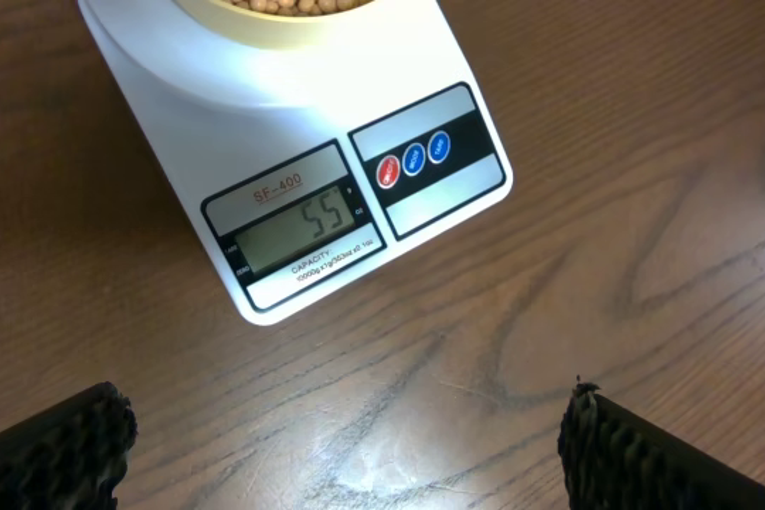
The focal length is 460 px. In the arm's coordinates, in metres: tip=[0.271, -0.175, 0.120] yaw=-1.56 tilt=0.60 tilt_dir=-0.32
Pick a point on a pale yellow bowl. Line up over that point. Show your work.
Pale yellow bowl: pixel (262, 30)
Going straight down, the gripper lands at: (292, 354)
Error right in the picture ≈ -0.021 m
Error up in the picture ≈ 0.114 m
Picture right, in the arm's axes = (cos(yaw), sin(yaw)) = (cos(-1.56), sin(-1.56)) = (0.011, -1.000)
Picture up, in the arm's axes = (-sin(yaw), cos(yaw)) = (1.000, 0.011)
Move = error right × picture right + error up × picture up = -0.021 × (0.011, -1.000) + 0.114 × (1.000, 0.011) = (0.114, 0.022) m
New position = tip + move = (0.271, -0.175) + (0.114, 0.022) = (0.385, -0.153) m
Length of the move = √(0.114² + 0.022²) = 0.116 m
Lined up already (within 0.02 m)? 0.116 ≥ 0.02, so no
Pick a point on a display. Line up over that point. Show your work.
Display: pixel (301, 227)
Going straight down, the gripper lands at: (292, 354)
Error right in the picture ≈ 0.001 m
Error up in the picture ≈ 0.058 m
Picture right, in the arm's axes = (cos(yaw), sin(yaw)) = (cos(-1.56), sin(-1.56)) = (0.011, -1.000)
Picture up, in the arm's axes = (-sin(yaw), cos(yaw)) = (1.000, 0.011)
Move = error right × picture right + error up × picture up = 0.001 × (0.011, -1.000) + 0.058 × (1.000, 0.011) = (0.058, 0.000) m
New position = tip + move = (0.271, -0.175) + (0.058, 0.000) = (0.329, -0.175) m
Length of the move = √(0.058² + 0.000²) = 0.058 m
Lined up already (within 0.02 m)? 0.058 ≥ 0.02, so no
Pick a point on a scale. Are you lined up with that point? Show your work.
Scale: pixel (326, 142)
Going straight down, the gripper lands at: (292, 354)
Error right in the picture ≈ 0.010 m
Error up in the picture ≈ 0.096 m
Picture right, in the arm's axes = (cos(yaw), sin(yaw)) = (cos(-1.56), sin(-1.56)) = (0.011, -1.000)
Picture up, in the arm's axes = (-sin(yaw), cos(yaw)) = (1.000, 0.011)
Move = error right × picture right + error up × picture up = 0.010 × (0.011, -1.000) + 0.096 × (1.000, 0.011) = (0.096, -0.009) m
New position = tip + move = (0.271, -0.175) + (0.096, -0.009) = (0.367, -0.184) m
Length of the move = √(0.096² + (-0.009)²) = 0.096 m
Lined up (within 0.02 m)? 0.096 ≥ 0.02, so no
